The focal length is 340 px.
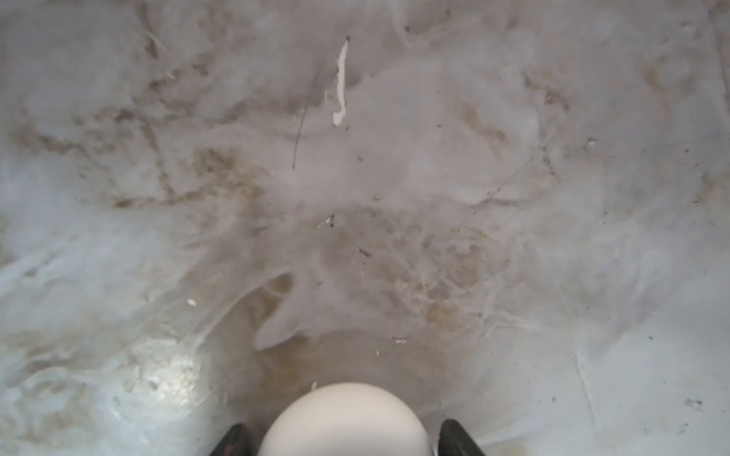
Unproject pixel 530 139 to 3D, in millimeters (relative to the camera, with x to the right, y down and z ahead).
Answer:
(46, -23, 100)

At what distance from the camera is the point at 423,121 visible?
0.093 metres

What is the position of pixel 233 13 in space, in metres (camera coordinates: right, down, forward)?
(-0.031, -0.047, 0.081)

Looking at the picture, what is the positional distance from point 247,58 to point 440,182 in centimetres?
5.7

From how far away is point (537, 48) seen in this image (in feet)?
0.321

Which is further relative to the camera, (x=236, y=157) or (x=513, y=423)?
(x=513, y=423)

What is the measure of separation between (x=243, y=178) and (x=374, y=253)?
1.55 inches

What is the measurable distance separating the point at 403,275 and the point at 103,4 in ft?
0.307

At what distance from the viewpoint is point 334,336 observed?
0.094 m

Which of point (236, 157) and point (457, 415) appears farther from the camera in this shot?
point (457, 415)

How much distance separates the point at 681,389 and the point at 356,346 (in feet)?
0.388

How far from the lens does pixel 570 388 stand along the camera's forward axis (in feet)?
0.371

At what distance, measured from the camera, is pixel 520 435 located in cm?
11.1

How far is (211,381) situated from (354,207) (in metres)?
0.059

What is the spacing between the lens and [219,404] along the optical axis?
89mm

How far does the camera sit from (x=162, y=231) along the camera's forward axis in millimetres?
82

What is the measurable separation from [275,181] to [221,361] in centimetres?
4.8

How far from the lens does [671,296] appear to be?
0.384 feet

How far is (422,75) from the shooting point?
9.2cm

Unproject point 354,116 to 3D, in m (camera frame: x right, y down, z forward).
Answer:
(-0.003, -0.026, 0.089)
